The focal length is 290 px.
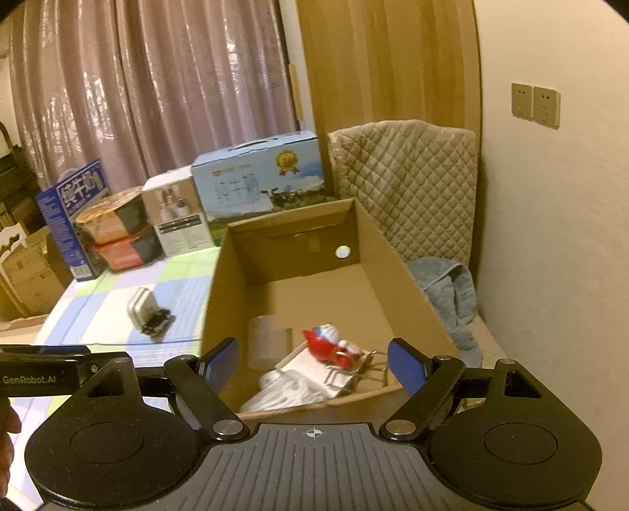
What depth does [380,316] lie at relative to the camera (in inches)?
16.87

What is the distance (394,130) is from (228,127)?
1.042 m

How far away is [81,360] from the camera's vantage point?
0.454ft

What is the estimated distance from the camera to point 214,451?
49mm

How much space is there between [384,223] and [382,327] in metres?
0.424

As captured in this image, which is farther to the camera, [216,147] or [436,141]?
[216,147]

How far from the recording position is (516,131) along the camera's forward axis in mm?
560

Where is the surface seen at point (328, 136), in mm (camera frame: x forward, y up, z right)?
(676, 335, 40)

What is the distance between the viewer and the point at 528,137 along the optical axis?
20.62 inches

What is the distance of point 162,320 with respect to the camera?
462 millimetres

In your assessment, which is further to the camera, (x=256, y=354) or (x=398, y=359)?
(x=256, y=354)

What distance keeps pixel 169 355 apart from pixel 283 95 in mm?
1360

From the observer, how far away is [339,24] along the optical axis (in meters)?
0.527

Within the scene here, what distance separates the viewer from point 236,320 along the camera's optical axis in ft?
1.285

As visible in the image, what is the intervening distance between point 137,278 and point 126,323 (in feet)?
0.518

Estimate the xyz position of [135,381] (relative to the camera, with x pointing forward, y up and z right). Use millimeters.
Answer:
(68, -30, -49)

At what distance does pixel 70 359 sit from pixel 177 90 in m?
1.627

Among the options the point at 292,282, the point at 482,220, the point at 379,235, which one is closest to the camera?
the point at 379,235

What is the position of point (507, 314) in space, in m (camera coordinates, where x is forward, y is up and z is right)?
(0.770, -0.132, 0.609)

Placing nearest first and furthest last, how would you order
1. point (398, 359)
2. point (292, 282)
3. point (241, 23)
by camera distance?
1. point (398, 359)
2. point (292, 282)
3. point (241, 23)

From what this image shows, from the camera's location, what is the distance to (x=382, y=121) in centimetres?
67.3

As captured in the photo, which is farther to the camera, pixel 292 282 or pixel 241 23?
pixel 241 23

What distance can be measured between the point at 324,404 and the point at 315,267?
0.345 metres
